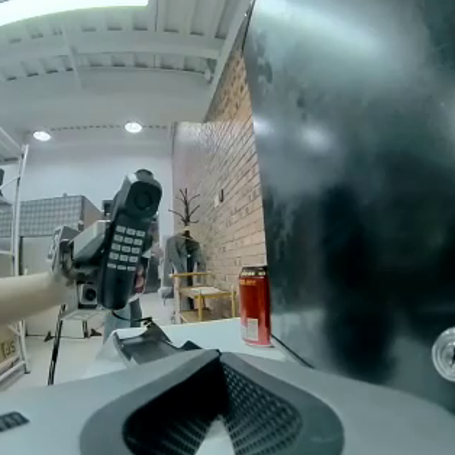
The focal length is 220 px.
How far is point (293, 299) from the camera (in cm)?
19.0
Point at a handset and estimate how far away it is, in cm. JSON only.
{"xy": [136, 200], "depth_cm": 23.0}
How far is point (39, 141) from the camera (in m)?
3.293
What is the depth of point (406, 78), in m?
0.066
